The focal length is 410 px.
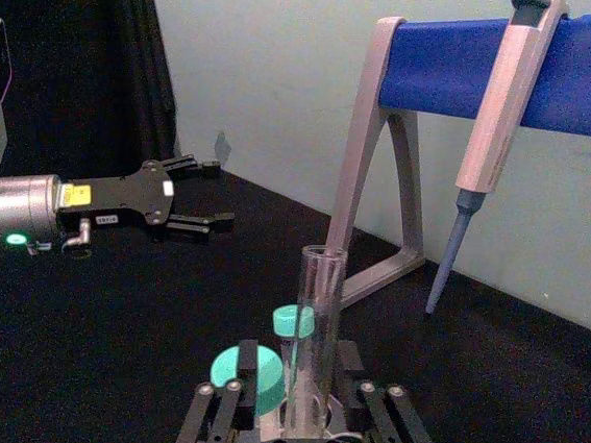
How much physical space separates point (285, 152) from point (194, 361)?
1.366ft

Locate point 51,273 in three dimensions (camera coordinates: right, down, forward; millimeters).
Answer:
(-301, 64, 491)

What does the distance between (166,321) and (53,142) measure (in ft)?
2.15

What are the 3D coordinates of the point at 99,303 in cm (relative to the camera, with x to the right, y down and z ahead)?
(-21.3, 9.0, 43.5)

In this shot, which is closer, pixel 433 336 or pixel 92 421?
pixel 92 421

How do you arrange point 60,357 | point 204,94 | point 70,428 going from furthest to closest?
point 204,94 → point 60,357 → point 70,428

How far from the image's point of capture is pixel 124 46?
0.87m

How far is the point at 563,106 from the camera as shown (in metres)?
0.25

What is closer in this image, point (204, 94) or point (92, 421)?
point (92, 421)

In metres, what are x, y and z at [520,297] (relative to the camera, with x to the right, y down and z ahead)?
(0.240, 0.081, 0.443)

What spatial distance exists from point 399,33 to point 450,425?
307mm

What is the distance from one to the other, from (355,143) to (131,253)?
33.8 cm

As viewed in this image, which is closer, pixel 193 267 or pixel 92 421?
pixel 92 421

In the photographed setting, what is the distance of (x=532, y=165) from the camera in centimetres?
39.6

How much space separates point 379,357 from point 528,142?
0.801ft

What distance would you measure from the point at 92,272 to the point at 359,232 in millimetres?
353

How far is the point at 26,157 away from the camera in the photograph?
0.83 meters

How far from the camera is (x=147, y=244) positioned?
559mm

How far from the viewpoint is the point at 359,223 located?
0.60 meters

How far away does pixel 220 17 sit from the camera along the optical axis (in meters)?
0.71

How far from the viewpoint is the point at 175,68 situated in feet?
2.91

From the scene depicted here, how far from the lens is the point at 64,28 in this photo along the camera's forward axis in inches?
31.87

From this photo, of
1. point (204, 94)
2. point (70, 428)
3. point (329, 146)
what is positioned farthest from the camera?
point (204, 94)
